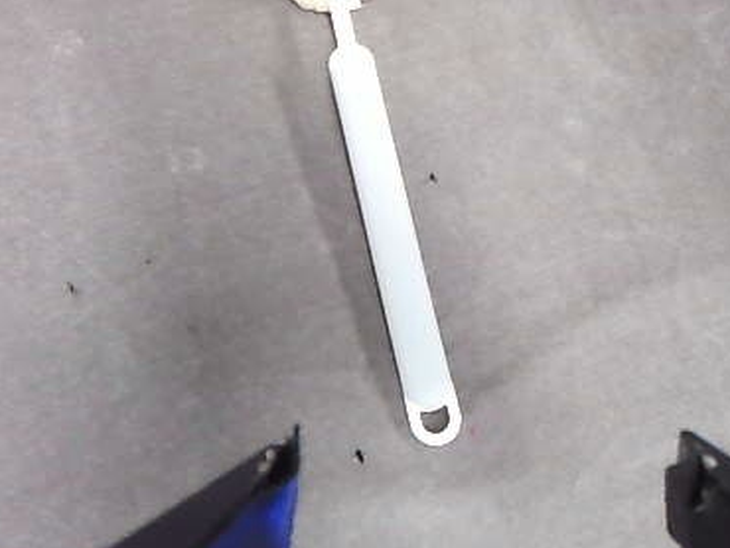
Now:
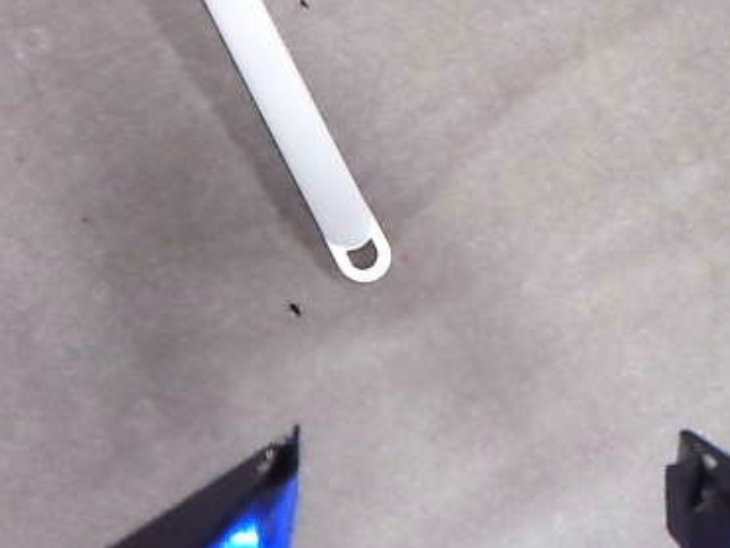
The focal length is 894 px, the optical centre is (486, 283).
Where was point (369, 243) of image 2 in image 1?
[443, 409]
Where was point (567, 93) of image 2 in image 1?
[652, 309]
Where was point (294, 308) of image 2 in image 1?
[359, 455]
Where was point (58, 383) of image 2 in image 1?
[126, 477]
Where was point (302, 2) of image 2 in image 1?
[432, 176]
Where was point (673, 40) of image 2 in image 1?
out of view
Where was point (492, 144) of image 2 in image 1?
[574, 341]
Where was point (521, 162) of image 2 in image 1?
[598, 364]
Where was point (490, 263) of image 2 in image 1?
[550, 453]
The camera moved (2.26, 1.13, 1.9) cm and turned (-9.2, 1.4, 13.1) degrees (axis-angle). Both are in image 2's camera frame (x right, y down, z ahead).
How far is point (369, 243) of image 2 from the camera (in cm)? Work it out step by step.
In image 1: (443, 409)
Lens distortion: small
Corrected for the turn = (443, 409) rotated by (9.2, -1.4, -13.1) degrees = (435, 275)
Parallax in x = 435 − 369 = 66 px
Pixels from centre = 435 − 486 = -51 px
Depth = (focal length × move right − pixels from centre × move ahead) / parallax = (894 × 2.26 − (-51) × 1.9) / 66 = (2020.44 − (-96.9)) / 66 = 2117.34 / 66 = 32.1 cm
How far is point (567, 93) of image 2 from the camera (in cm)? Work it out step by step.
In image 1: (652, 309)
Lens distortion: small
Corrected for the turn = (652, 309) rotated by (9.2, -1.4, -13.1) degrees = (617, 130)
Parallax in x = 617 − 567 = 50 px
Pixels from centre = 617 − 486 = 131 px
Depth = (focal length × move right − pixels from centre × move ahead) / parallax = (894 × 2.26 − 131 × 1.9) / 50 = (2020.44 − 248.9) / 50 = 1771.54 / 50 = 35.4 cm
